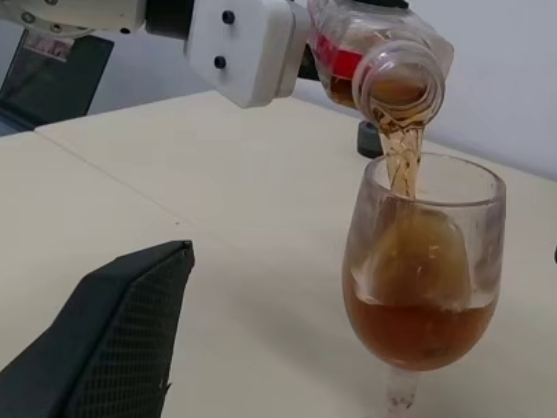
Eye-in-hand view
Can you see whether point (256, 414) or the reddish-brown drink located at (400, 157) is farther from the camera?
point (256, 414)
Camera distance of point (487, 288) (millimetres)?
207 millimetres
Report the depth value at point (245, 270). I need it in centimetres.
45.0 centimetres
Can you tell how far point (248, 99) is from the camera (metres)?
0.226 metres
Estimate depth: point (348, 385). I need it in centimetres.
33.9 centimetres
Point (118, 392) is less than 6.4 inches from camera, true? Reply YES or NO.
YES
